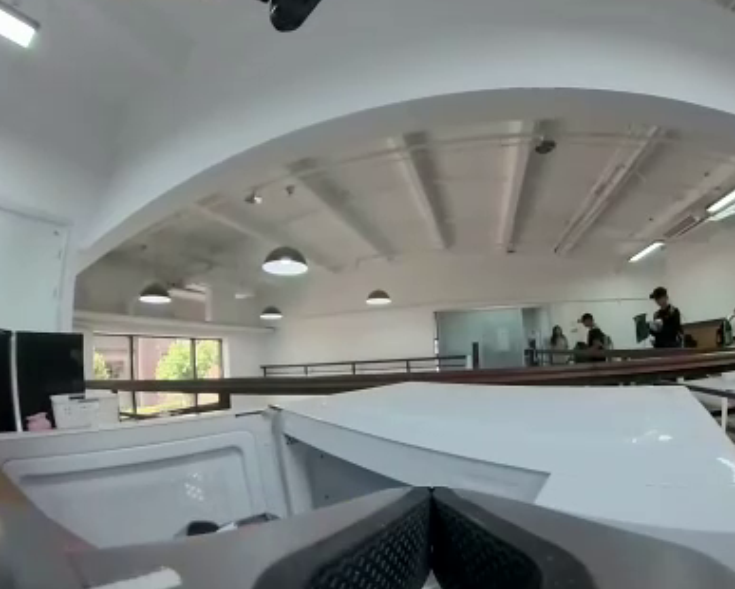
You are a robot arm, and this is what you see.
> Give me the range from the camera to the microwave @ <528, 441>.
Approximately 14.3 cm.
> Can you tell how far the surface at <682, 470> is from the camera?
It's 6.4 cm away.
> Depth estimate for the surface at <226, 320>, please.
The camera is 560.6 cm from the surface at <226, 320>.
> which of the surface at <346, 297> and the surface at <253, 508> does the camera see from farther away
The surface at <346, 297>, by depth.
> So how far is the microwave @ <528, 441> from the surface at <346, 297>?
The distance is about 532.0 cm.
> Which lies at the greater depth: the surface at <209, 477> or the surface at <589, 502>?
The surface at <209, 477> is further.
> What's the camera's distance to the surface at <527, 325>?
Maybe 435.7 cm.
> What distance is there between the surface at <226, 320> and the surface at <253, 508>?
About 592.0 cm, straight-line.
